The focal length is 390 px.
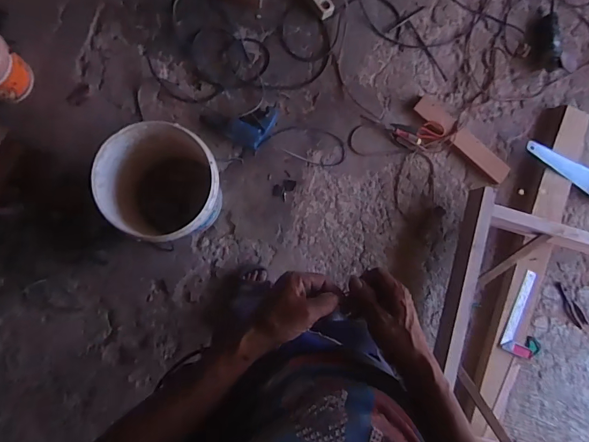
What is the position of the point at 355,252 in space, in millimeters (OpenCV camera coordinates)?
(223, 116, 1421)

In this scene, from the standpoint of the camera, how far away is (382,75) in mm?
1450

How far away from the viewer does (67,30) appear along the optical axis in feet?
4.497

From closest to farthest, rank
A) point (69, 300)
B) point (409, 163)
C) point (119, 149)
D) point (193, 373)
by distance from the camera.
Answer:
1. point (193, 373)
2. point (119, 149)
3. point (69, 300)
4. point (409, 163)

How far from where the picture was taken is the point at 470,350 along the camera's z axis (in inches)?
55.07

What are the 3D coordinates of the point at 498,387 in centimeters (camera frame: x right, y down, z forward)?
(72.1, 58.8, 135.7)

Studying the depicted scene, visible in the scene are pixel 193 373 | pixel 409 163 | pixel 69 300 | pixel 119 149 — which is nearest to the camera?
pixel 193 373

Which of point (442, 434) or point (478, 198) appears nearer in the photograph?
point (442, 434)

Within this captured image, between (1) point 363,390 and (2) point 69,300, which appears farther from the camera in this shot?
(2) point 69,300

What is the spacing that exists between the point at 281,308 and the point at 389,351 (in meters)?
0.144

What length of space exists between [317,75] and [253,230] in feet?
2.013

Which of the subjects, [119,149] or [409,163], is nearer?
[119,149]

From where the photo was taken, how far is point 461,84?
1.488m

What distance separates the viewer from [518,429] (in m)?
1.401

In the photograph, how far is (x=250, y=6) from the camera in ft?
4.633

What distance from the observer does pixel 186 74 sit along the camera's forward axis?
1401 millimetres

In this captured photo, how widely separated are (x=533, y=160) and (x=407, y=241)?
561 millimetres

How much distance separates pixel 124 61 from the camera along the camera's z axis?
138.9cm

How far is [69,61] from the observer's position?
1.366 metres

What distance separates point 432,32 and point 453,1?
135mm

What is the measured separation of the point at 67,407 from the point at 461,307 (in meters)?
1.327

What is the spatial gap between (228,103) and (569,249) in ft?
4.540

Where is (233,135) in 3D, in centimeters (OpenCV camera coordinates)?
(-21.3, -30.3, 139.5)
